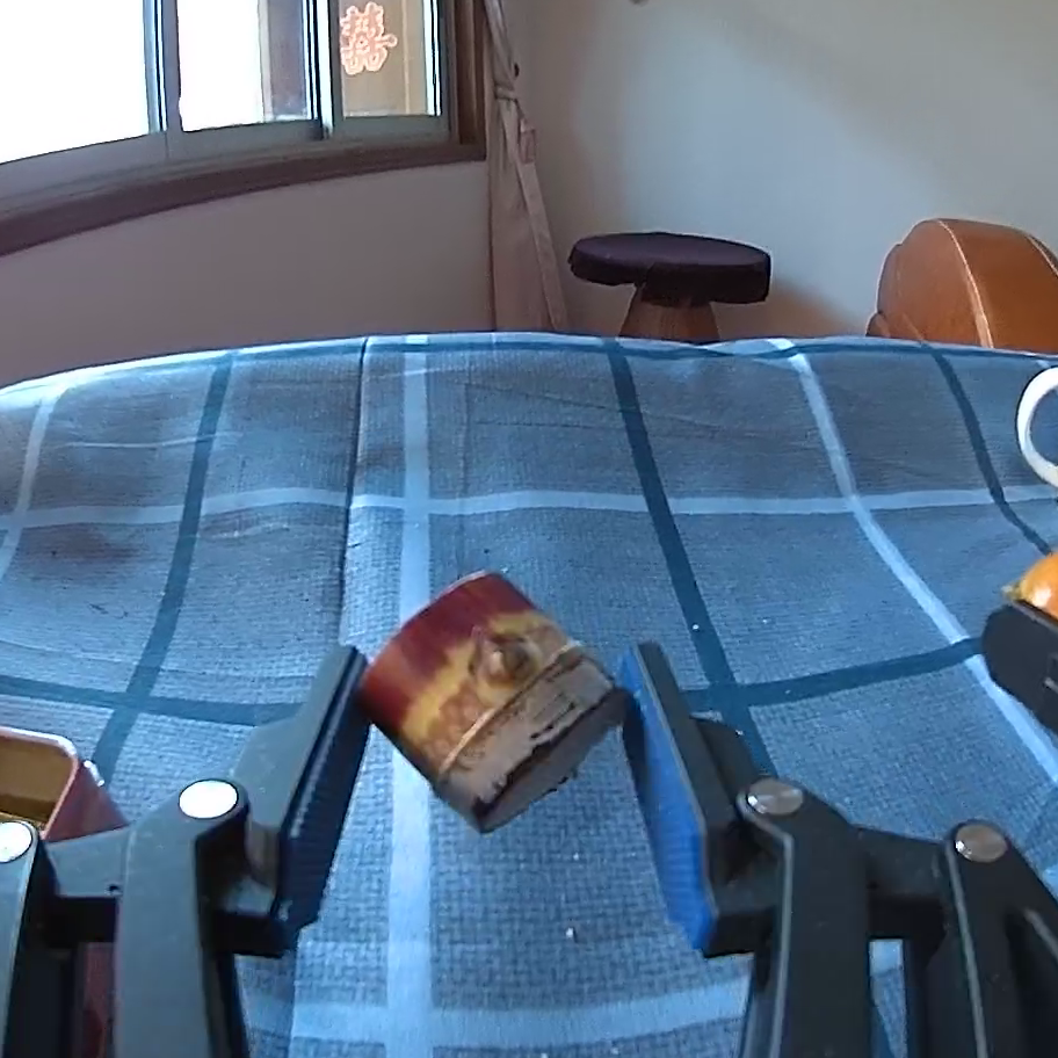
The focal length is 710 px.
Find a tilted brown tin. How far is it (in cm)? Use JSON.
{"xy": [491, 723], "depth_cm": 9.3}
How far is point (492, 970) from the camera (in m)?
0.14
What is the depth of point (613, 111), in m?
2.19
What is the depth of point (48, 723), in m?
0.20
